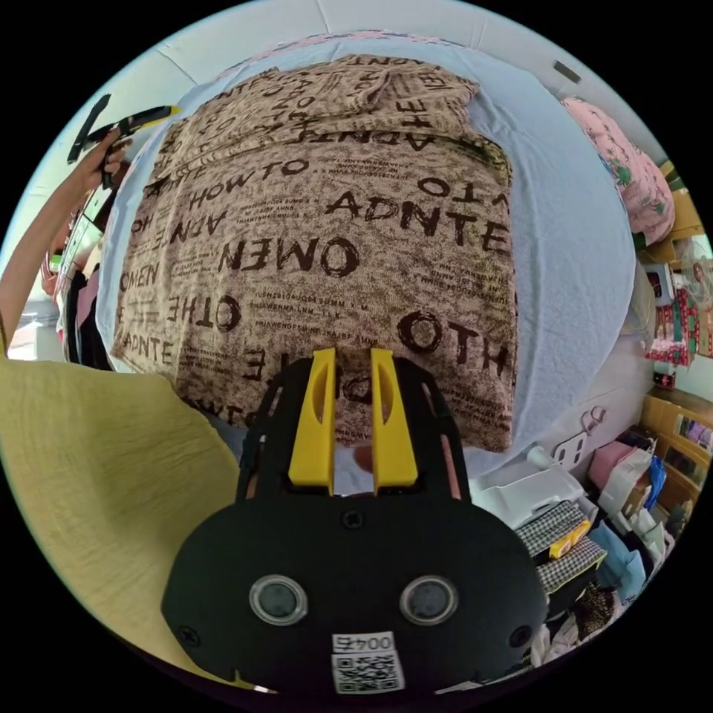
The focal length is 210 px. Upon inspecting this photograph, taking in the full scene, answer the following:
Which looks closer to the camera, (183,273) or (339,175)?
(339,175)

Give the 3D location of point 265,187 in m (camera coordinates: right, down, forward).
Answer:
(-0.105, -0.195, 0.172)

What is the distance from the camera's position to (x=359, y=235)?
0.557 ft

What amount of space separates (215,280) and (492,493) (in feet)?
4.742

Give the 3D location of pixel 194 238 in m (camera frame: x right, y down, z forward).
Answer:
(-0.212, -0.155, 0.190)

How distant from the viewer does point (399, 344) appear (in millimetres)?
177

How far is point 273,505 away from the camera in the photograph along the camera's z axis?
0.046 metres

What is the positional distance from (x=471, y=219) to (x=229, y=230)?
25.8 centimetres

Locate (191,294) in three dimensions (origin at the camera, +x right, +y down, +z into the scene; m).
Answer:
(-0.203, -0.078, 0.197)

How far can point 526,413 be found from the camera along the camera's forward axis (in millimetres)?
174

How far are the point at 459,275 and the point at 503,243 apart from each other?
0.189 ft

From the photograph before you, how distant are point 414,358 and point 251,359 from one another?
0.160 m

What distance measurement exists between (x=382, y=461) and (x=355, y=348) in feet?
0.414

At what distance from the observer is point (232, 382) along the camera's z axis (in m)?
0.202

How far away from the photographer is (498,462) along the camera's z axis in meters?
0.185

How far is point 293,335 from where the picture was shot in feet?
0.615

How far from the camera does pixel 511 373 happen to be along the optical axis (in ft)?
0.532

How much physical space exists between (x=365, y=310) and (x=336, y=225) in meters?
0.088

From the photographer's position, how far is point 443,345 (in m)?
0.164
